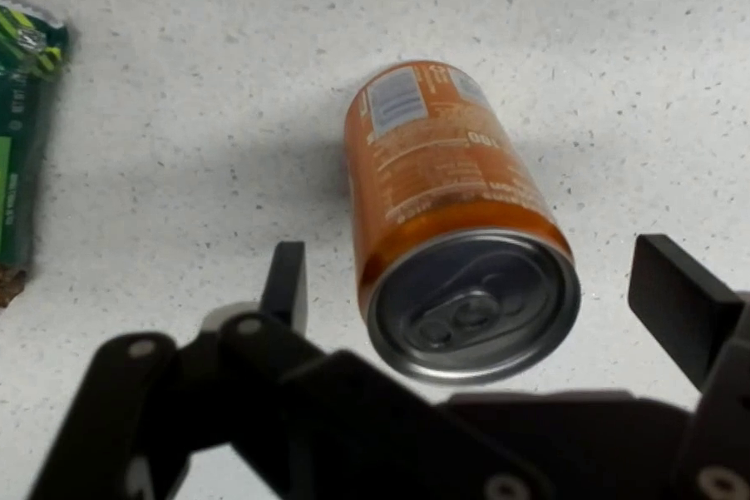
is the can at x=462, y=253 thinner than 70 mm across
yes

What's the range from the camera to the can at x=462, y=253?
around 5.9 in

